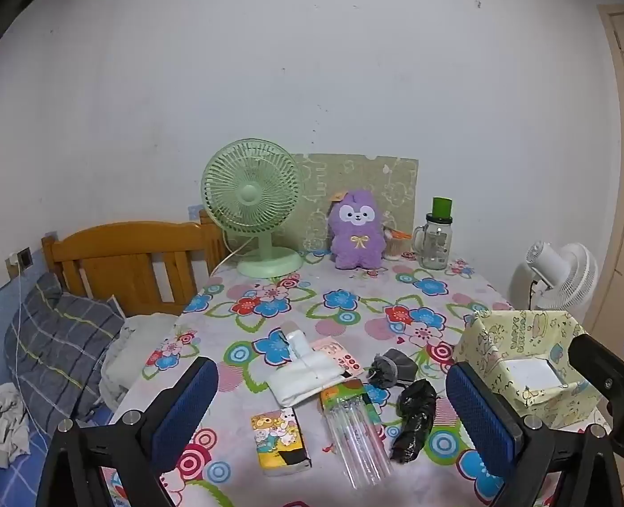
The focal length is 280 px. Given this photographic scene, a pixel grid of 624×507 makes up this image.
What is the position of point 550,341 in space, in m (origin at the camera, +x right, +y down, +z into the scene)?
(0.380, 0.130, 0.298)

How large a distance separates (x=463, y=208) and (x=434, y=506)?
0.80m

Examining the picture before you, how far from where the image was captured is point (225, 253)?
80.4 centimetres

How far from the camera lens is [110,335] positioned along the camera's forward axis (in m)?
0.70

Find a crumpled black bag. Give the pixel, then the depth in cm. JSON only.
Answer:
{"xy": [413, 420], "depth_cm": 22.7}

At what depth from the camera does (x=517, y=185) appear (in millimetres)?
713

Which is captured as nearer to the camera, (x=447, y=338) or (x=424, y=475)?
(x=424, y=475)

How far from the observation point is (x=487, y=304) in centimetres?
50.2

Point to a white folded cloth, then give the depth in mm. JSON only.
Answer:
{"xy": [303, 378], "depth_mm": 300}

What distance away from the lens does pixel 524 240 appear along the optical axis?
773 millimetres

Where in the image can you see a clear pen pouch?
[358, 433]

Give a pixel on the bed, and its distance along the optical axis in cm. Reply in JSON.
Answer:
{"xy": [131, 263], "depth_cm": 81.7}

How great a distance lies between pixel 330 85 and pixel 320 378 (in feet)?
2.33

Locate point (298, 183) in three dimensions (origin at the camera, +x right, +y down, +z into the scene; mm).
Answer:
(-30, -147, 569)

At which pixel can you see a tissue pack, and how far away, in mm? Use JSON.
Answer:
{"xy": [280, 442], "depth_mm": 229}

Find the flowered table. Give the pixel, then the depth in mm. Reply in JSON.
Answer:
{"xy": [350, 308], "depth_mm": 515}

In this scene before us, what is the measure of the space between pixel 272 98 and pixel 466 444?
0.84 m

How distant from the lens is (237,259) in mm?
767

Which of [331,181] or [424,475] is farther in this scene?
[331,181]

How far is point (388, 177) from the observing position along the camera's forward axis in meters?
0.74

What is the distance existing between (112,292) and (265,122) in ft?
2.72

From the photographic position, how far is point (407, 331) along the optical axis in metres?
0.44

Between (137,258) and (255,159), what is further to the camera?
(137,258)
